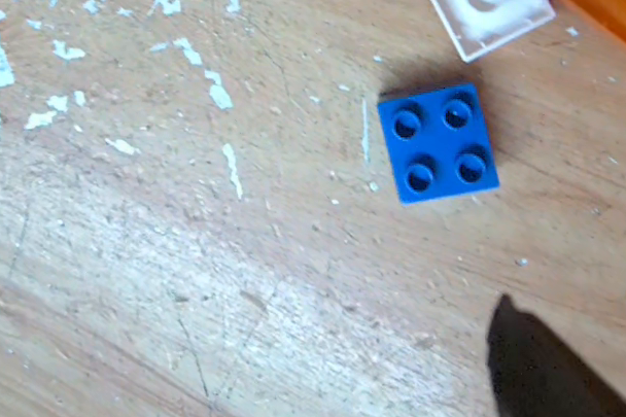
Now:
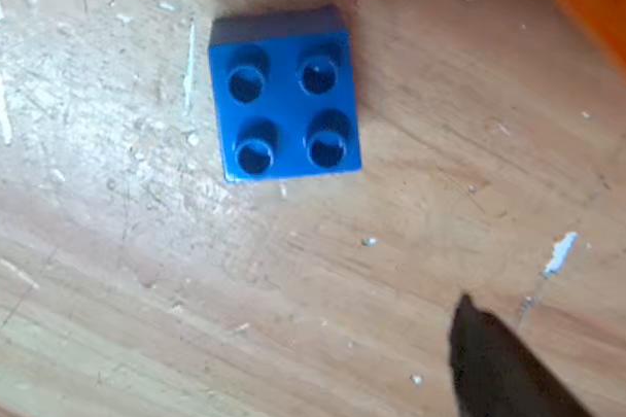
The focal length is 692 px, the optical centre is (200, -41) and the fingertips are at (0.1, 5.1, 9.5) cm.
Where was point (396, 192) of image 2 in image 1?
[536, 217]
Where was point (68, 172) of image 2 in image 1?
[283, 218]
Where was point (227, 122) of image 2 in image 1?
[396, 162]
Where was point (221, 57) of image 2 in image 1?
[387, 111]
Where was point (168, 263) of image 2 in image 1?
[364, 288]
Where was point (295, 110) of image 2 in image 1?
[444, 145]
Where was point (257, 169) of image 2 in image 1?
[421, 188]
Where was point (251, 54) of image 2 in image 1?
[407, 105]
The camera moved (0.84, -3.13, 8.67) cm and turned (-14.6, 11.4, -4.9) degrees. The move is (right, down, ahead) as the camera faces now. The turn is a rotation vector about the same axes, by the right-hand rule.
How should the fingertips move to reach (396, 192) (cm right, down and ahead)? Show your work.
In image 1: (536, 217)
Lens distortion: small
With the camera's turn undone = (536, 217) rotated by (14.6, -11.4, 4.9) degrees = (351, 38)
Parallax in y = 38 - 192 = -154 px
Pixels from centre = 38 - (-41) = 79 px
Depth = (focal length * move down - pixels from centre * move ahead) / parallax = (692 * (-3.13) - 79 * 8.67) / (-154) = (-2165.96 - 684.93) / (-154) = -2850.89 / (-154) = 18.5 cm
Right of the camera: about 5.3 cm
Down from the camera: about 5.8 cm
Offset = (right, down, depth) - fingertips = (5.3, 5.8, 18.5) - (0.1, 5.1, 9.5) = (5.2, 0.7, 9.0) cm
Between the fingers? no
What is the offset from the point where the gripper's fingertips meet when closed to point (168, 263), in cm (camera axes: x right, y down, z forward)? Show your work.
In image 1: (364, 288)
Lens distortion: small
With the camera's turn undone = (364, 288) rotated by (14.6, -11.4, 4.9) degrees = (197, 92)
Parallax in y = 92 - 263 = -171 px
Pixels from centre = 92 - (-41) = 133 px
Depth = (focal length * move down - pixels from centre * move ahead) / parallax = (692 * (-3.13) - 133 * 8.67) / (-171) = (-2165.96 - 1153.11) / (-171) = -3319.07 / (-171) = 19.4 cm
Right of the camera: about -0.9 cm
Down from the camera: about 7.9 cm
Offset = (right, down, depth) - fingertips = (-0.9, 7.9, 19.4) - (0.1, 5.1, 9.5) = (-1.0, 2.8, 9.9) cm
Between the fingers? no
